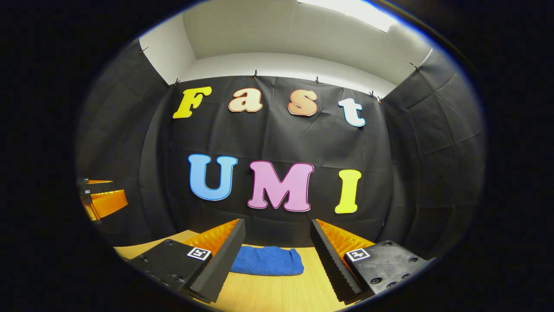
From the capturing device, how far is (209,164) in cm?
75.1

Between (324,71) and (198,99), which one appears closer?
(198,99)

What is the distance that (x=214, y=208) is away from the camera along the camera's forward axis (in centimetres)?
72.5

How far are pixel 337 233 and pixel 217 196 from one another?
2.520ft

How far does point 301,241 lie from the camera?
703 mm

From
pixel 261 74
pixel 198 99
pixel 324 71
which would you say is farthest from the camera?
pixel 324 71

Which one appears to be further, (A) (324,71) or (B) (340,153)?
(A) (324,71)

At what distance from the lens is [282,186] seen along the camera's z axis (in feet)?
2.418

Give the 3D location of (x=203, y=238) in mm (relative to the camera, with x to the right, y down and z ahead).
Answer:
(-66, 79, 88)

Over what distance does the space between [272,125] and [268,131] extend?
0.169 ft

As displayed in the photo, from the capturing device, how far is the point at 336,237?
97 mm

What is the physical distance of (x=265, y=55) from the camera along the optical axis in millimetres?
1291

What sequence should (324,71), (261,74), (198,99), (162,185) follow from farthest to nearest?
1. (324,71)
2. (261,74)
3. (198,99)
4. (162,185)

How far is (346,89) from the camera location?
3.147 ft

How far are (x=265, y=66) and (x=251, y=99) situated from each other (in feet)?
2.807

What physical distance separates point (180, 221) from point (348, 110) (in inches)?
61.27

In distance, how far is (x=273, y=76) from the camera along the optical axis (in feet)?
3.468

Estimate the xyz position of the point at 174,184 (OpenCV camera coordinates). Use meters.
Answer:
(-0.695, 0.189, 0.712)

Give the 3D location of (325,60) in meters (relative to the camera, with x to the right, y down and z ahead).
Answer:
(0.719, -1.701, 1.451)

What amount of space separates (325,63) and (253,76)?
1268 millimetres

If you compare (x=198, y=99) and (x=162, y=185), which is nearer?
(x=162, y=185)

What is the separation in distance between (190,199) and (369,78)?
263.4 cm

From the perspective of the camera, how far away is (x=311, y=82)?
0.944 metres
